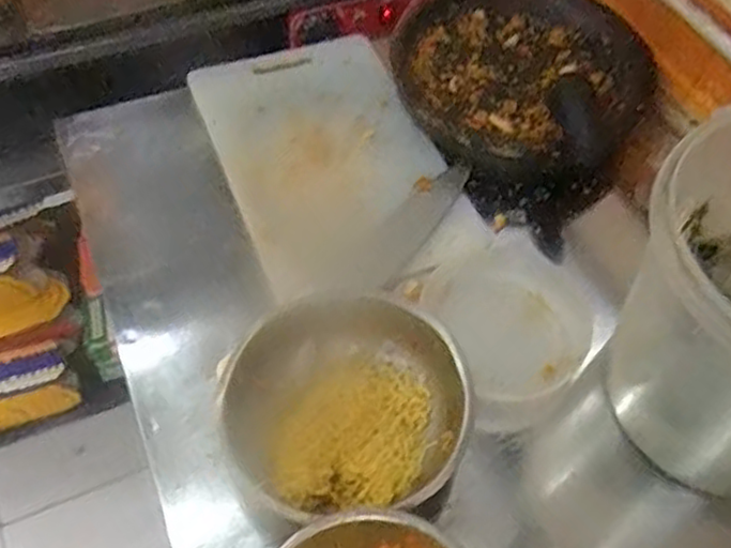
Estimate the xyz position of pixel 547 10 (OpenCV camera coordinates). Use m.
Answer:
(0.222, -0.322, 0.908)

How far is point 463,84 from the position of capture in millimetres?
845

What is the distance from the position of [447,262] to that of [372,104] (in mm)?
237

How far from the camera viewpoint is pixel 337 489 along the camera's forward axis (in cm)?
60.5

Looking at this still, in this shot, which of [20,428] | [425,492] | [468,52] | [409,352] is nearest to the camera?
[425,492]

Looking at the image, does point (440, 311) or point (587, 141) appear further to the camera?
point (587, 141)

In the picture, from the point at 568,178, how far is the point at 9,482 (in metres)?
1.165

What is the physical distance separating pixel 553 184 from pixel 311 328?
0.319 meters

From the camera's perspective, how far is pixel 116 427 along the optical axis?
1.406 metres

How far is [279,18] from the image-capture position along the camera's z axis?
0.939 metres

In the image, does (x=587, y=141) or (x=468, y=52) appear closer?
(x=587, y=141)

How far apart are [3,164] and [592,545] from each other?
2.656ft

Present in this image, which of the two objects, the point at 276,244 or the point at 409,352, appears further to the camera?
the point at 276,244

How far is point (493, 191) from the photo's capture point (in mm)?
786

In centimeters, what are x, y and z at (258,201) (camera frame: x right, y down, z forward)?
(-11.5, -7.7, 79.8)

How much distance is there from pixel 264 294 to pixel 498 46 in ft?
1.363

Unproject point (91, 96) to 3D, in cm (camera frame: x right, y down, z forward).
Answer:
(-32.2, -20.8, 87.5)

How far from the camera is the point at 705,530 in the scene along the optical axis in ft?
2.297

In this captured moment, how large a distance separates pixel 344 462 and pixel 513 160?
36.4 centimetres

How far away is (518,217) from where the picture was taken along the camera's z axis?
801 millimetres

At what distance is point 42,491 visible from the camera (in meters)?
1.403

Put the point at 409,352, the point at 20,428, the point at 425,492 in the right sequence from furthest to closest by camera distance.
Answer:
the point at 20,428 → the point at 409,352 → the point at 425,492

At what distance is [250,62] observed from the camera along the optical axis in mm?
896
